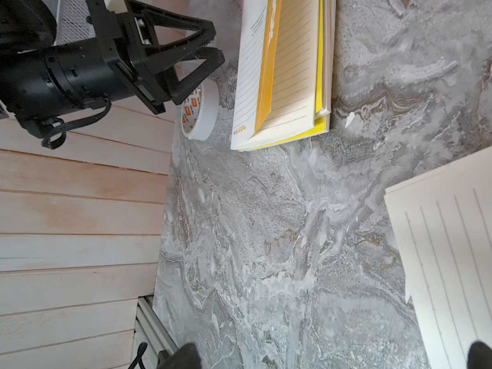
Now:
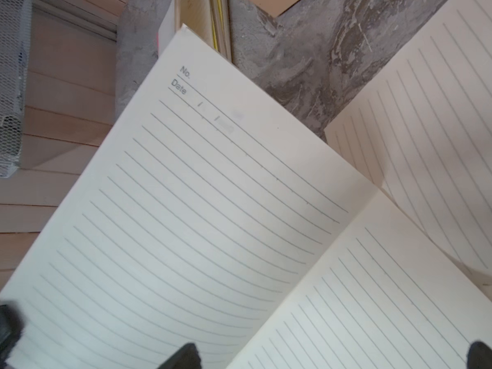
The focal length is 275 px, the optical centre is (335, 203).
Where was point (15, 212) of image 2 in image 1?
[84, 143]
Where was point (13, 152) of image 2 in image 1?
hidden
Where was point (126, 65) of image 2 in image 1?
[201, 5]
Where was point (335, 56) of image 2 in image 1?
out of view
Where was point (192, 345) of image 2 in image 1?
on the gripper
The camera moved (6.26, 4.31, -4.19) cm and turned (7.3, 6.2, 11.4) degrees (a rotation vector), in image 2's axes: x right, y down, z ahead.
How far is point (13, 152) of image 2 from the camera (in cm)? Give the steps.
Match in image 1: hidden, so can't triangulate
Depth by eye ≈ 47.5 cm
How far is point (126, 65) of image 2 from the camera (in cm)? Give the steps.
Match in image 1: (201, 5)
Lens distortion: small, but non-square pixels can throw off triangulation
Depth by eye ≈ 56.4 cm
